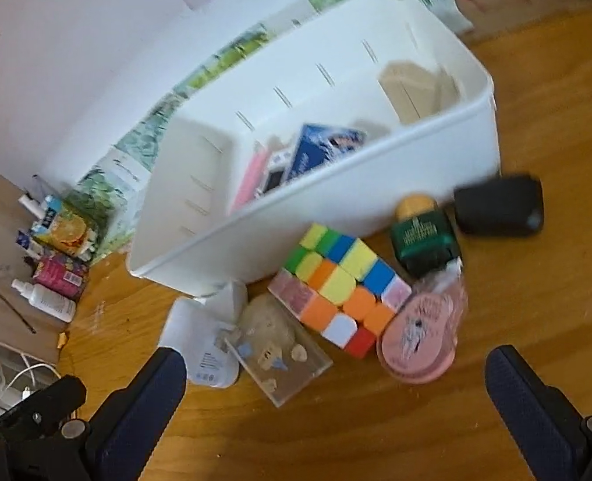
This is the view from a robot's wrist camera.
Q: What's the z-distance of the spot at pixel (x=496, y=474) from the camera?
A: Approximately 14.2 cm.
Q: How far would I have to move to get from the spot at pixel (x=521, y=314) to the spot at pixel (x=102, y=328) in a straight line?
A: Approximately 52.2 cm.
Q: Please report the distance between the lens and the spot at pixel (x=446, y=399).
A: Approximately 18.2 cm.
Q: What's the camera's distance to the spot at pixel (x=521, y=314)?
A: Approximately 17.8 cm.
